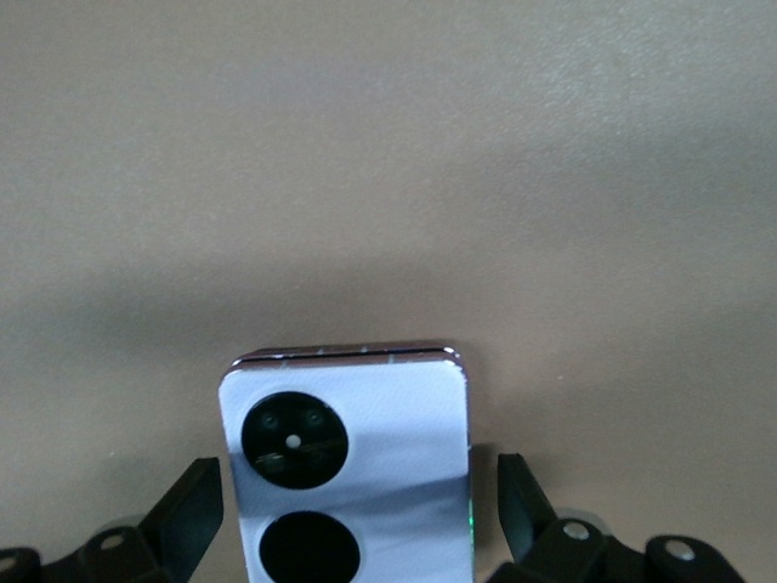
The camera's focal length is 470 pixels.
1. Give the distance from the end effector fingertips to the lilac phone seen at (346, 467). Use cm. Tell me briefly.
Close to 3.1 centimeters.
